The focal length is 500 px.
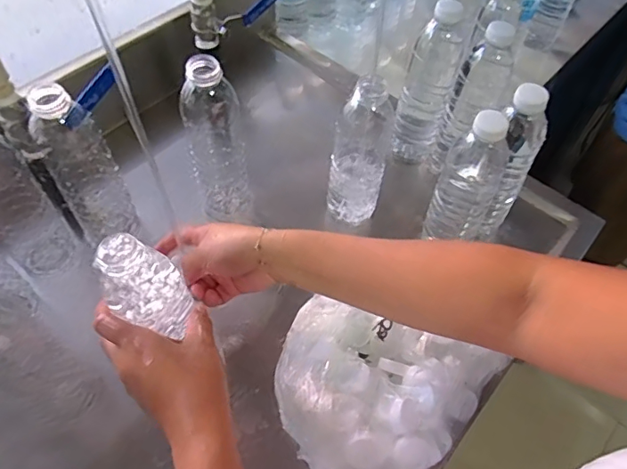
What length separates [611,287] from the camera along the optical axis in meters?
0.31

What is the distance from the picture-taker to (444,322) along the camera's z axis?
1.313 feet

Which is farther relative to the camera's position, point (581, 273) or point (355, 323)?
point (355, 323)

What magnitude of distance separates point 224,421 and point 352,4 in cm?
80.1

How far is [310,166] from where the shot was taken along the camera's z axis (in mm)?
1026

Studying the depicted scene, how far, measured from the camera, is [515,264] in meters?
0.37

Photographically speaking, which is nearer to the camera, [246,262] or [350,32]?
[246,262]

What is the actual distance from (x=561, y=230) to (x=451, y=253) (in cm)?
33.3

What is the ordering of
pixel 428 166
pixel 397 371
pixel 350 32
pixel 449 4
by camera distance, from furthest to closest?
pixel 350 32, pixel 428 166, pixel 449 4, pixel 397 371

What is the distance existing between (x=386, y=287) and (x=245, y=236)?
0.14 meters

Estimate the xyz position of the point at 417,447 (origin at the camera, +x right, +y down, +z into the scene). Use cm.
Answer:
(9.2, 18.7, 42.1)

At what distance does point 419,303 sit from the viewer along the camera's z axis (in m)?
0.41

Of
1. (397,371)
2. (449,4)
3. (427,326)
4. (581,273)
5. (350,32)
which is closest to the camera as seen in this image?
(581,273)

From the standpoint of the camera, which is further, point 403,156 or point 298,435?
point 403,156

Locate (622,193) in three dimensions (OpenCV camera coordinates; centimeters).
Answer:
(56.0, -7.2, 87.5)

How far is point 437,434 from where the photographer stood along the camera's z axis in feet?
1.43

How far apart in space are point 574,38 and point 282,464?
934 millimetres

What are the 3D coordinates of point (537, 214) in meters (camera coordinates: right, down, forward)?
(0.306, -0.025, 0.662)

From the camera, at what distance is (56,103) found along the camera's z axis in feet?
1.52

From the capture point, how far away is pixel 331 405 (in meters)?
0.41

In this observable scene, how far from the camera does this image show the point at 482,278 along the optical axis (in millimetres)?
376

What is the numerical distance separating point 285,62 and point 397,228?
0.41m

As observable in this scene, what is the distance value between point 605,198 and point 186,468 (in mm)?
864
